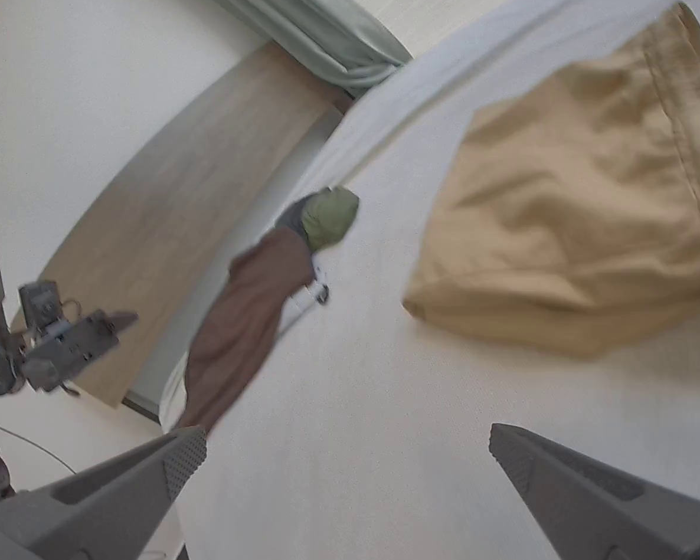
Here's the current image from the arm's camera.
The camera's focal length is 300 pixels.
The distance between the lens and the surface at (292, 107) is 110.3 centimetres.
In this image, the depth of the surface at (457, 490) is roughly 13.8 centimetres.
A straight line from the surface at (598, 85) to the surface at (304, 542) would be 37.4 centimetres long.
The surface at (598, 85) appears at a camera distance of 14.1 centimetres.
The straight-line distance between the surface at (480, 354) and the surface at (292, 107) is 121.9 centimetres.
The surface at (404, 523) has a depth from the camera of 14.6 centimetres.
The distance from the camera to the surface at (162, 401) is 74.7 centimetres.
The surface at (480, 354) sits 18.0 centimetres from the camera.
